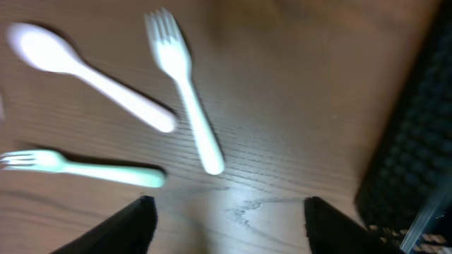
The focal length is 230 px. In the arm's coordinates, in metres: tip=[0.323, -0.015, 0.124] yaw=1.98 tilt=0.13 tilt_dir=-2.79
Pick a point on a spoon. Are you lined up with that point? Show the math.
Spoon: at (41, 48)
Going straight down, the gripper lands at: (226, 115)
Offset right in the image ≈ -0.166 m
Offset up in the image ≈ 0.063 m
Image right, in the arm's axes = (cos(yaw), sin(yaw)) = (cos(1.98), sin(1.98)) = (-0.398, 0.917)
Image up, in the arm's axes = (-sin(yaw), cos(yaw)) = (-0.917, -0.398)
Move = offset right * image right + offset up * image up = -0.166 * (-0.398, 0.917) + 0.063 * (-0.917, -0.398) = (0.008, -0.177) m
Goal = tip + move = (0.323, -0.015) + (0.008, -0.177) = (0.331, -0.192) m
Distance to move = sqrt(0.008^2 + (-0.177)^2) = 0.177 m
Lined up (within 0.02 m)? 0.177 >= 0.02, so no
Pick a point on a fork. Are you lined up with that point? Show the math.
Fork: at (167, 43)
Going straight down, the gripper lands at: (226, 115)
Offset right in the image ≈ -0.052 m
Offset up in the image ≈ 0.067 m
Image right, in the arm's axes = (cos(yaw), sin(yaw)) = (cos(1.98), sin(1.98)) = (-0.398, 0.917)
Image up, in the arm's axes = (-sin(yaw), cos(yaw)) = (-0.917, -0.398)
Move = offset right * image right + offset up * image up = -0.052 * (-0.398, 0.917) + 0.067 * (-0.917, -0.398) = (-0.041, -0.074) m
Goal = tip + move = (0.323, -0.015) + (-0.041, -0.074) = (0.282, -0.089) m
Distance to move = sqrt((-0.041)^2 + (-0.074)^2) = 0.085 m
Lined up (within 0.02 m)? 0.085 >= 0.02, so no
